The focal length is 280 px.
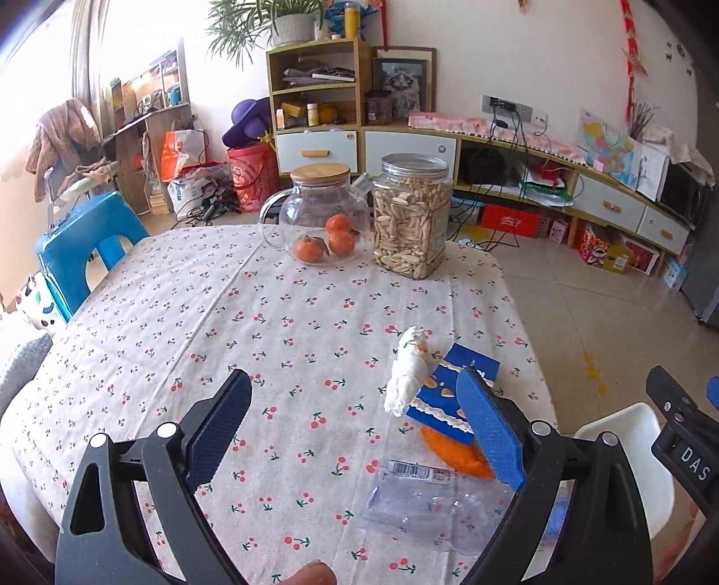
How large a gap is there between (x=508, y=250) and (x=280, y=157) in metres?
1.058

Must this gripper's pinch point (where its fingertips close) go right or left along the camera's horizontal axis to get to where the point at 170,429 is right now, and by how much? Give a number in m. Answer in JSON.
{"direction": "left", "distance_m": 0.055}

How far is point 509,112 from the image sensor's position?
877 millimetres

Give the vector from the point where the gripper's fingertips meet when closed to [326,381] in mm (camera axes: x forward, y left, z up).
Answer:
(127, 26, -45)

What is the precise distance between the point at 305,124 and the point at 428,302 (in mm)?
1113

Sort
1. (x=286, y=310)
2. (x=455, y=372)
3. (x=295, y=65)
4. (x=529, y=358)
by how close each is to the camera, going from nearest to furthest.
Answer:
1. (x=455, y=372)
2. (x=529, y=358)
3. (x=286, y=310)
4. (x=295, y=65)

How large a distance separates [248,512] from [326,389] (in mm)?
137

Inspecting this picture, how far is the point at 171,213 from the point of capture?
1495 millimetres

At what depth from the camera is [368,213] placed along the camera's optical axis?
39.0 centimetres

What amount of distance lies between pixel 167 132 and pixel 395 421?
1868 millimetres

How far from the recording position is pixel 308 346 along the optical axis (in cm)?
29.0

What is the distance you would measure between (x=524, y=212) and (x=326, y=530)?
1.297m

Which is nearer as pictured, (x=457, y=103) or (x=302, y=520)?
(x=302, y=520)

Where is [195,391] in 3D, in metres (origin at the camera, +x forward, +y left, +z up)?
(0.241, 0.164, -0.097)

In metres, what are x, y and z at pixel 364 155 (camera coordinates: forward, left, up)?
(1.024, -0.042, 0.581)

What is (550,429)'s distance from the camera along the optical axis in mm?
63

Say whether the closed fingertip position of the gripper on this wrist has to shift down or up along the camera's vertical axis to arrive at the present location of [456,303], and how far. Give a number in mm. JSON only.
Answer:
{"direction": "up", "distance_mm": 28}

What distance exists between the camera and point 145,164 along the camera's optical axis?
1236 mm

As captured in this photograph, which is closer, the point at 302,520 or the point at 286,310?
the point at 302,520

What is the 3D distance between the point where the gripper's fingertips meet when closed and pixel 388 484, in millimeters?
90

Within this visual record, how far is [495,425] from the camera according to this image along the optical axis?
75mm

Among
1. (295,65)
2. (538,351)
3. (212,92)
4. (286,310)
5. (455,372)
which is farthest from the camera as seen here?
(212,92)

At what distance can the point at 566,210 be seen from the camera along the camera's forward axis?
2.956 feet

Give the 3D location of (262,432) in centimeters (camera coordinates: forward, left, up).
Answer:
(21.5, 8.1, -11.9)

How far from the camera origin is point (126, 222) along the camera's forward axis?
20.16 inches

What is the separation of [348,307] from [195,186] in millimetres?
1538
